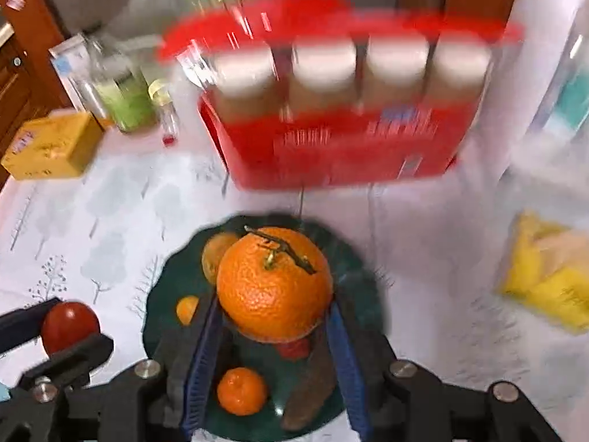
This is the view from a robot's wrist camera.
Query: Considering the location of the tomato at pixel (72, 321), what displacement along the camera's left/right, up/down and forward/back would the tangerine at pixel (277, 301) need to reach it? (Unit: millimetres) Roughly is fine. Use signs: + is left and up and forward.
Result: +100, -26, +36
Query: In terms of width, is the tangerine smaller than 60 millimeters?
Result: Yep
